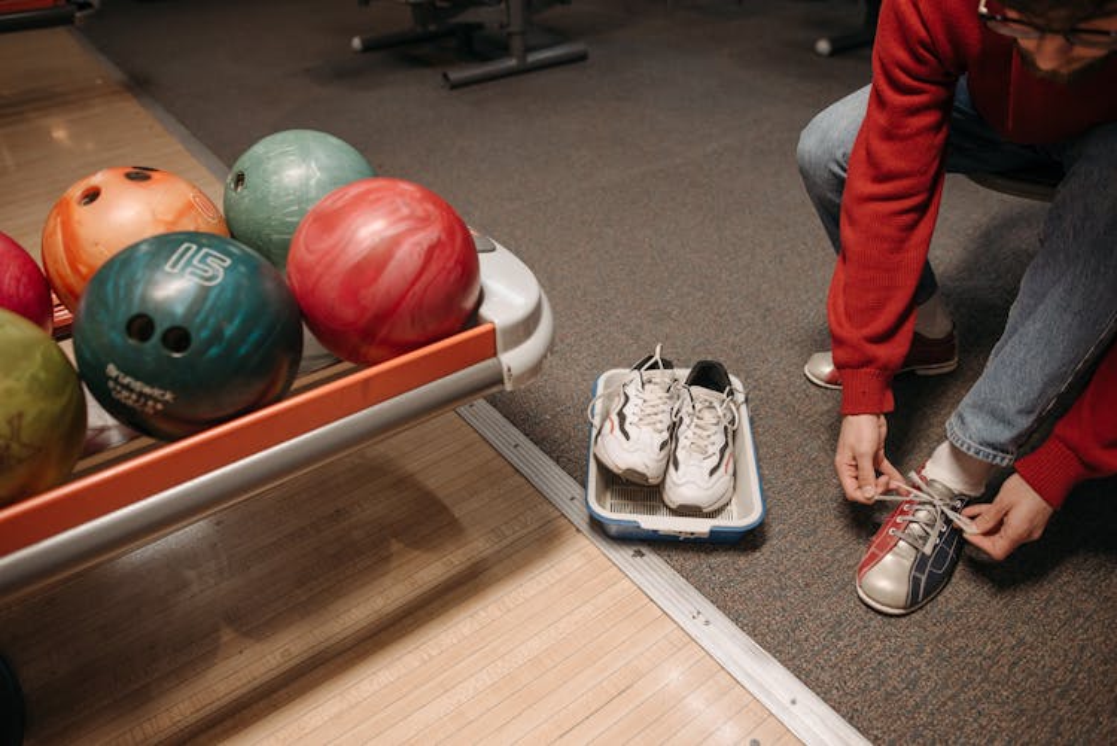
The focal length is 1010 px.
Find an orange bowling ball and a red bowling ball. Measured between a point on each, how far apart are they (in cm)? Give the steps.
Orange bowling ball: pixel (118, 221), depth ≈ 119.7 cm
Red bowling ball: pixel (383, 270), depth ≈ 110.1 cm
Difference across the image ≈ 33.6 cm
Depth difference = 119.7 − 110.1 = 9.6 cm
Distance = √(difference across the image² + depth difference²) = √(33.6² + 9.6²) = 34.9 cm
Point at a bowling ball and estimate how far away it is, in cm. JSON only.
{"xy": [186, 332], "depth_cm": 102.3}
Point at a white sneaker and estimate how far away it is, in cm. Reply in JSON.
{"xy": [703, 441], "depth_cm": 139.3}
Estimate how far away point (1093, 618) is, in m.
1.29
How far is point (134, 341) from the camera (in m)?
1.02
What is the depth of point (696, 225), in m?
2.15
